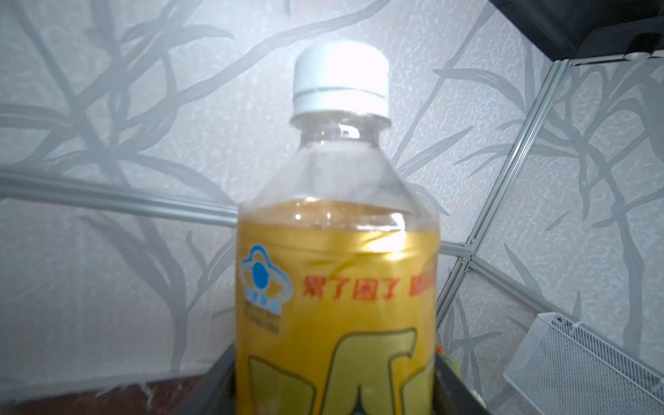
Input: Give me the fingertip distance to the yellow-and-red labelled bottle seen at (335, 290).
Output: around 5.4 centimetres
